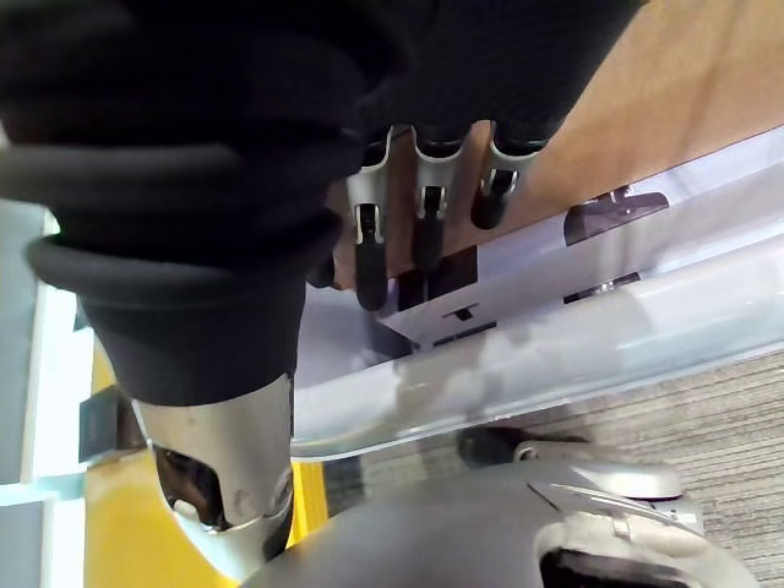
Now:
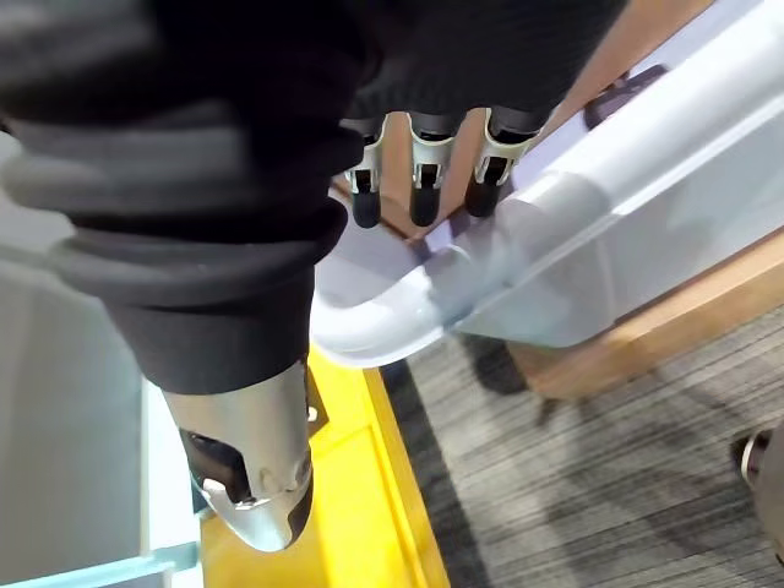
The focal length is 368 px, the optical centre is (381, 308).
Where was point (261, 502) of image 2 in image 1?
on the gripper
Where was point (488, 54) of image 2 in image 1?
on the gripper
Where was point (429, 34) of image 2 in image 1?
on the gripper
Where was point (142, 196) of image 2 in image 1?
on the gripper
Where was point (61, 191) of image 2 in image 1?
on the gripper
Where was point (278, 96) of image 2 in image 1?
on the gripper
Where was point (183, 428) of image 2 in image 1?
on the gripper
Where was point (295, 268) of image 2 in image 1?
on the gripper
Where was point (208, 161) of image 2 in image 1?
on the gripper
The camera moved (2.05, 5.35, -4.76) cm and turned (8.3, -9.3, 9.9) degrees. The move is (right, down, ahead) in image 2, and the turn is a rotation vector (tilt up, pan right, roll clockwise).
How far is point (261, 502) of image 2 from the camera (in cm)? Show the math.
Same point in image 1: it moves with the camera, so can't triangulate
Estimated depth ≈ 7.9 cm
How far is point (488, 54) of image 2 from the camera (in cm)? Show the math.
Same point in image 1: it moves with the camera, so can't triangulate
Estimated depth ≈ 6.6 cm
